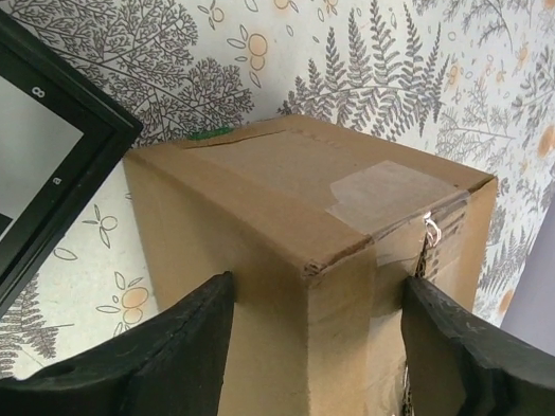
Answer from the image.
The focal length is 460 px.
How far is the spot at pixel (142,57) from where the picture was taken? No need to be exact. -> 19 centimetres
How far is the spot at pixel (230,17) from where the picture was taken? No need to be exact. -> 21 centimetres
How far is the spot at pixel (255,366) from where the picture was taken? No need to be exact. -> 15 centimetres
How far is the spot at pixel (453,377) from where the picture was taken? No need to be exact. -> 8 centimetres
How far is the spot at pixel (459,181) from where the picture was taken? No need to be exact. -> 15 centimetres
